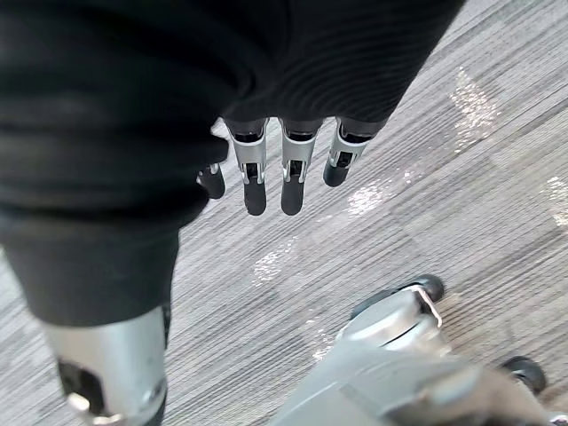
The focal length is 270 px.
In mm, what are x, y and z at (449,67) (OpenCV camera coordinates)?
(355, -323, 547)

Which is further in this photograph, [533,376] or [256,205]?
[533,376]

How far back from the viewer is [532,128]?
0.487 m

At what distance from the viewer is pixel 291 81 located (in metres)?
0.063

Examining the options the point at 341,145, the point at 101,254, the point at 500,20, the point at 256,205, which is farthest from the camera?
the point at 500,20

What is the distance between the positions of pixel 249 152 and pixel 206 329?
0.635m

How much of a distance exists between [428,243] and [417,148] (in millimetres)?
194

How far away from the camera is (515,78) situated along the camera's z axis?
505mm

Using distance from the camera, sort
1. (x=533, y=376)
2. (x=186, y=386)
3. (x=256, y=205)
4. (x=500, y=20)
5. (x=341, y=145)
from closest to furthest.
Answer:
(x=341, y=145) → (x=256, y=205) → (x=533, y=376) → (x=500, y=20) → (x=186, y=386)

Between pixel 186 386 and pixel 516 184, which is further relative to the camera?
pixel 186 386

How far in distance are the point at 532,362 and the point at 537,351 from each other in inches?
0.82

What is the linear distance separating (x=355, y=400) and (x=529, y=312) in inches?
18.44

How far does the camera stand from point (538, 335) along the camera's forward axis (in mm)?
448

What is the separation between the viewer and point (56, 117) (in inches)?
1.51

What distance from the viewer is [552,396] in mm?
431

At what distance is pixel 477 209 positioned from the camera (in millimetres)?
500

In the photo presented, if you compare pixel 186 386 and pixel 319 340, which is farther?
pixel 186 386

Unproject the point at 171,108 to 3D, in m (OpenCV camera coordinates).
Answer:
(-0.018, -0.020, 0.046)

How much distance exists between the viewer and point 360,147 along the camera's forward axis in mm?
123

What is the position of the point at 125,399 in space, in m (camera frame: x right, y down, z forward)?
(-0.037, 0.043, 0.066)

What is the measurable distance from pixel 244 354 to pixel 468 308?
0.469 m

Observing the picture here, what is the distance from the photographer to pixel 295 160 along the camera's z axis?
0.138 metres

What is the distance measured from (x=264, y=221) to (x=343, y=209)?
0.616 feet
